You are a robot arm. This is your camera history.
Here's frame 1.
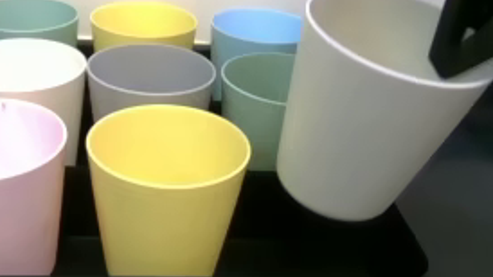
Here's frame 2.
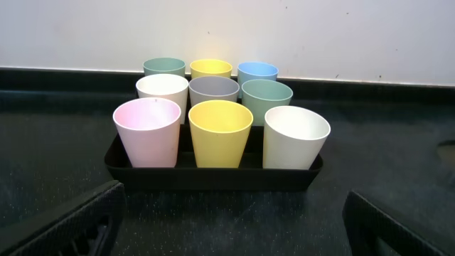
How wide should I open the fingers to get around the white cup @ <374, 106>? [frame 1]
That'd be about 68 millimetres.
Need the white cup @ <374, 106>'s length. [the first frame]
close to 99 millimetres
